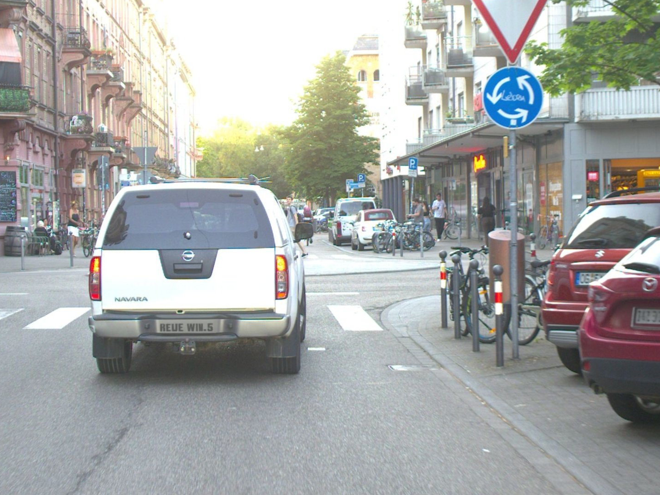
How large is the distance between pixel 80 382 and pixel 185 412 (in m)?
2.32

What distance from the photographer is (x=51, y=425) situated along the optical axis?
1103 centimetres

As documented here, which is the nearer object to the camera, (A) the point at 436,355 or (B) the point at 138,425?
(B) the point at 138,425

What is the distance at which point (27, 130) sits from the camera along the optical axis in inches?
1964

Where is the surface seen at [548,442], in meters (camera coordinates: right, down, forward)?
(1.43, 1.27, 10.38)

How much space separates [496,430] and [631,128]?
33.2 m

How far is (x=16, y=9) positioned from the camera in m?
49.6

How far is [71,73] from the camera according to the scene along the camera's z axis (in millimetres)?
60739

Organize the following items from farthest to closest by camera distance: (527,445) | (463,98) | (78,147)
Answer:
(463,98)
(78,147)
(527,445)

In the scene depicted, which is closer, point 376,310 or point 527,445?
point 527,445

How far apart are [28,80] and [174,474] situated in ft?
136

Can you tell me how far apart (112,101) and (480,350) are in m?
64.1

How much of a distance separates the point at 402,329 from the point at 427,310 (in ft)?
8.91

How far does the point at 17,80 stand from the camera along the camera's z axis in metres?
48.8

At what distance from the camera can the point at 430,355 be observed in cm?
1622

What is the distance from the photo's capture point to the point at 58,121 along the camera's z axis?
2214 inches

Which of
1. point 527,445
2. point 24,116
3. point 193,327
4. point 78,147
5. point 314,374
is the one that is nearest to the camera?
point 527,445

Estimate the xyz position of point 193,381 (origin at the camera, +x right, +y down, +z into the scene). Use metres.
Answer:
(-1.19, 1.16, 13.72)

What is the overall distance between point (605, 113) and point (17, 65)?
60.8 ft

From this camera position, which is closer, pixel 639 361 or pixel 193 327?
pixel 639 361

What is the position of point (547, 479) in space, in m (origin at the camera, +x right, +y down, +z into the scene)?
(1.23, 1.30, 8.90)

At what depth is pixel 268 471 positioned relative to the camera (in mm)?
9108

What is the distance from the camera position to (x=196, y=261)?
13226mm
